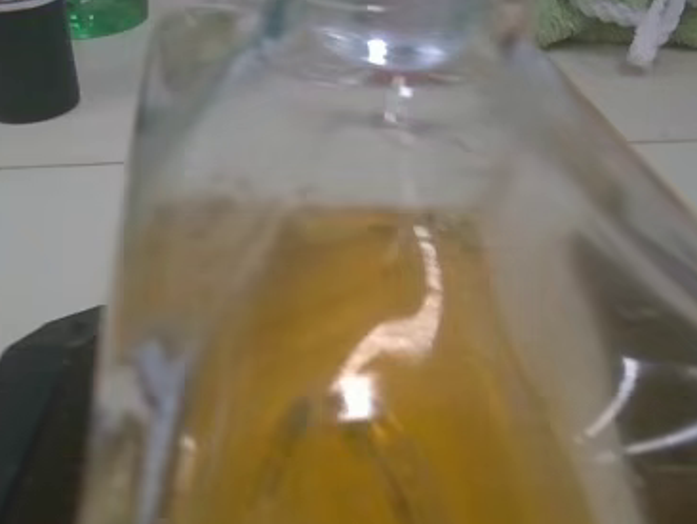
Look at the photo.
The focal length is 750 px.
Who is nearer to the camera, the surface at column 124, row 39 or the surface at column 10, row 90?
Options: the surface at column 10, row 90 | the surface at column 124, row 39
the surface at column 10, row 90
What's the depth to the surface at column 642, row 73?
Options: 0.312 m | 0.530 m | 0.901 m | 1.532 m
0.312 m
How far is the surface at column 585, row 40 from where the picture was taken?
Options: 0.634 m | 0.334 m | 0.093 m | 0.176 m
0.334 m
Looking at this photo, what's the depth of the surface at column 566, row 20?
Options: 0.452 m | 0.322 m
0.322 m
